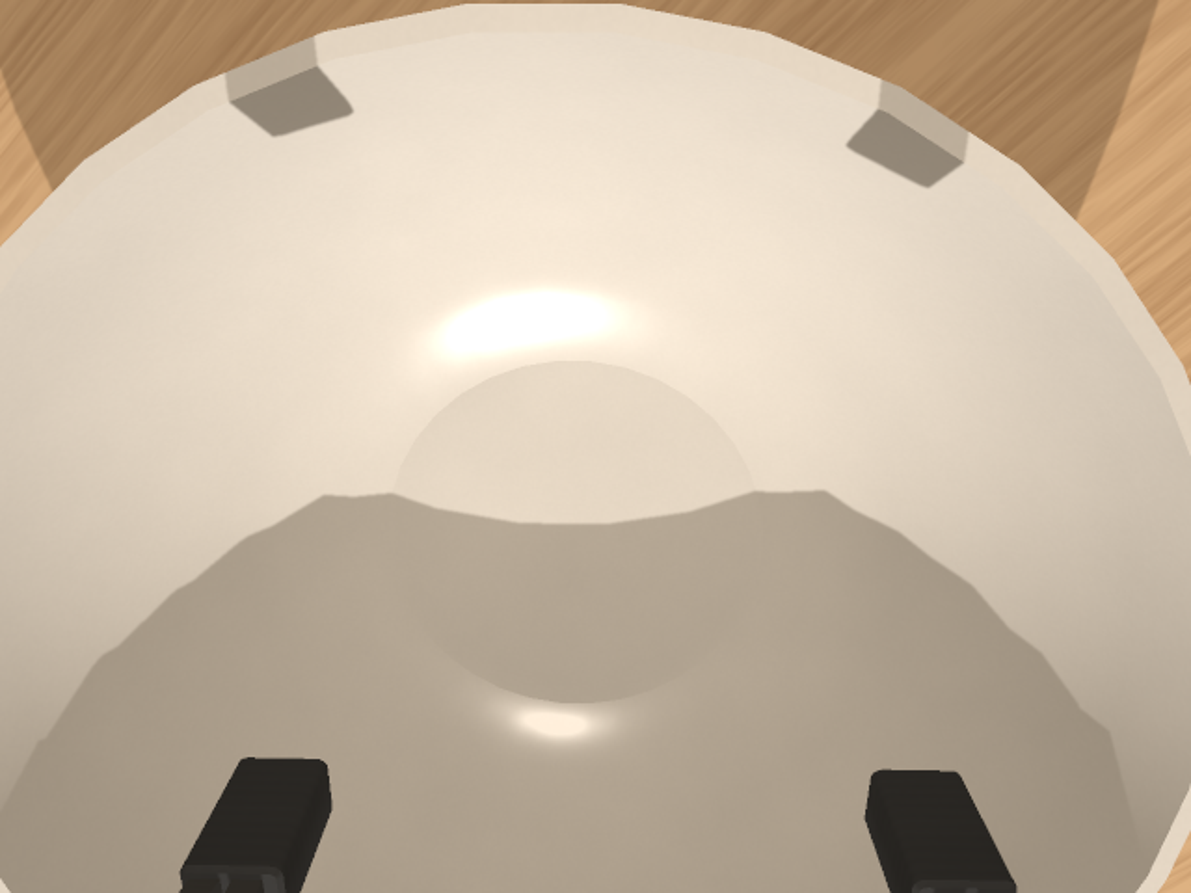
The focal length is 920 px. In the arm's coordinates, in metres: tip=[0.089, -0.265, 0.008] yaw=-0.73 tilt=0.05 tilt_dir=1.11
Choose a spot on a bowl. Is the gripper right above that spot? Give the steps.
Bowl: pixel (581, 477)
Where the gripper would land: (608, 489)
Gap right in the picture ≈ -0.005 m
Gap up in the picture ≈ 0.003 m
Picture right, in the arm's axes = (cos(yaw), sin(yaw)) = (cos(-0.73), sin(-0.73)) = (0.745, -0.667)
Picture up, in the arm's axes = (-sin(yaw), cos(yaw)) = (0.667, 0.745)
Move = gap right × picture right + gap up × picture up = -0.005 × (0.745, -0.667) + 0.003 × (0.667, 0.745) = (-0.002, 0.006) m
New position = tip + move = (0.089, -0.265) + (-0.002, 0.006) = (0.087, -0.259) m
Distance to move = √((-0.002)² + 0.006²) = 0.006 m
Lined up (within 0.02 m)? 0.006 < 0.02, so yes
